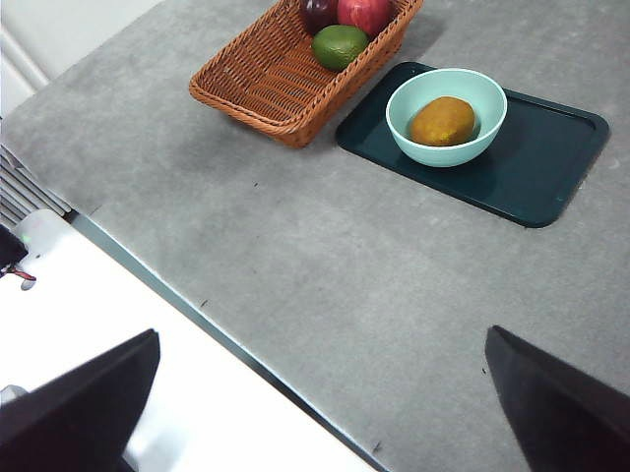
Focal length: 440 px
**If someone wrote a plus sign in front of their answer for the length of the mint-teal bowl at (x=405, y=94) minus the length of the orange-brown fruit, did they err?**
No.

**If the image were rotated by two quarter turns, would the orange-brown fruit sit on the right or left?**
Left.

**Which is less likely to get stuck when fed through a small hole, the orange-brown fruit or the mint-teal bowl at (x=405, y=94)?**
The orange-brown fruit.

